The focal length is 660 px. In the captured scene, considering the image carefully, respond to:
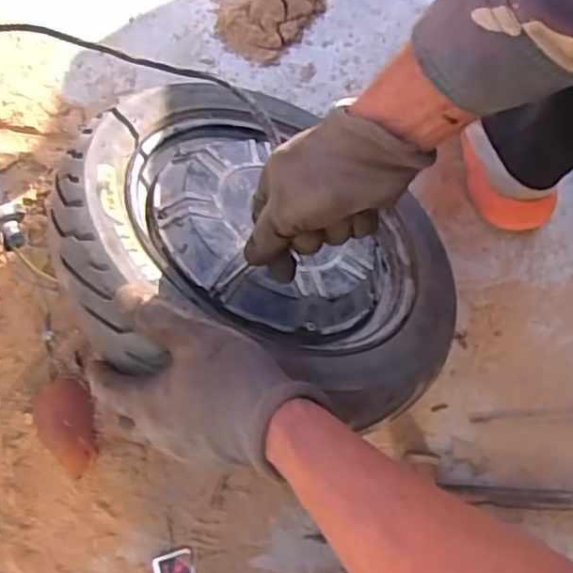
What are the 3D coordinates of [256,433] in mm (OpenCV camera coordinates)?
(-18, 85, 393)

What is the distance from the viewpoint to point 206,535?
629 millimetres

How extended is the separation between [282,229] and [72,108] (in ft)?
1.512

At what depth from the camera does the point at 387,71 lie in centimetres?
36.9

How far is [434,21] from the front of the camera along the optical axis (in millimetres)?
342

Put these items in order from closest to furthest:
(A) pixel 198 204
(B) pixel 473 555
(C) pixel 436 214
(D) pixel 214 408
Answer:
(B) pixel 473 555 → (D) pixel 214 408 → (A) pixel 198 204 → (C) pixel 436 214

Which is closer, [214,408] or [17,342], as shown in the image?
[214,408]

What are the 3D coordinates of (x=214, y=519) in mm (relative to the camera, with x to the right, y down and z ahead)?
(-69, 218, 634)

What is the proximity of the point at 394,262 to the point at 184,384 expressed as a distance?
11.05 inches

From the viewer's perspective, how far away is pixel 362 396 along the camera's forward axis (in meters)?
0.485

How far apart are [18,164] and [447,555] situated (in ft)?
2.074

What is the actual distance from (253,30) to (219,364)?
1.751 ft

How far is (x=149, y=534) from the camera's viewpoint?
628 millimetres

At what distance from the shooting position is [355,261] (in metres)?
0.564

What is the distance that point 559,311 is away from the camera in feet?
2.307

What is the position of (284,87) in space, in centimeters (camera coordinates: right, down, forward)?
(-0.3, -24.1, 79.1)

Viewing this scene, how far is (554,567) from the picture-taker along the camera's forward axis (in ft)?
0.972

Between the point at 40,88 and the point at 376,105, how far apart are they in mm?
552

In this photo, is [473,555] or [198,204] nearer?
[473,555]

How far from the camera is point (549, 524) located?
0.642 m

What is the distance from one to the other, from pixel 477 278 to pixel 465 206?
0.084 meters

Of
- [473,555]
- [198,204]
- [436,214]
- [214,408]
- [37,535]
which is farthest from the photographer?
[436,214]
